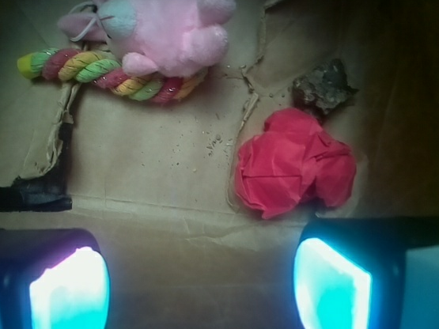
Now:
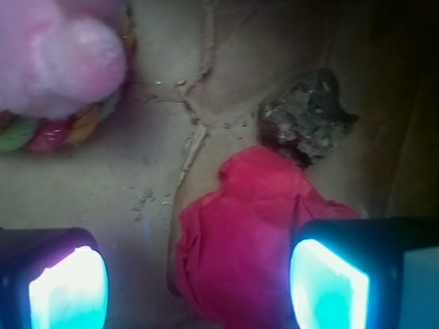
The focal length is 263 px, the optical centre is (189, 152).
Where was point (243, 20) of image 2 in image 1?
[284, 28]
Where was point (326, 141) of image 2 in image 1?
[332, 99]
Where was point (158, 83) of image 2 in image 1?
[228, 66]
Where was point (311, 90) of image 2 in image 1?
[325, 70]
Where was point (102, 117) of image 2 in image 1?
[197, 83]
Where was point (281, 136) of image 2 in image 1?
[306, 98]
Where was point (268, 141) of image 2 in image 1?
[298, 104]
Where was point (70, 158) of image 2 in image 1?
[171, 111]
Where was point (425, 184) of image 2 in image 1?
[400, 128]
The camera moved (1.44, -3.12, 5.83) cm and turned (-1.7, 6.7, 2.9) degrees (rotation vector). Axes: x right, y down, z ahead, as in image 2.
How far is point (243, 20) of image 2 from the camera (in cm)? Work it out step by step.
In image 1: (284, 28)
Lens distortion: small
Without the rotation = (284, 28) rotated by (1.7, -6.7, -2.9) degrees = (245, 19)
Disparity in x = 245 − 243 = 2 px, too small to triangulate
Depth by eye ≈ 9.8 cm
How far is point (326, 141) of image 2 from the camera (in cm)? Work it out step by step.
In image 1: (332, 99)
Lens distortion: small
Without the rotation = (332, 99) rotated by (1.7, -6.7, -2.9) degrees = (292, 88)
Disparity in y = 88 − 141 = -53 px
Pixels from centre = 88 − 152 = -64 px
Depth = (focal length × move down − pixels from centre × move ahead) / disparity = (263 × (-3.12) − (-64) × 5.83) / (-53) = (-820.56 − (-373.12)) / (-53) = -447.44 / (-53) = 8.4 cm
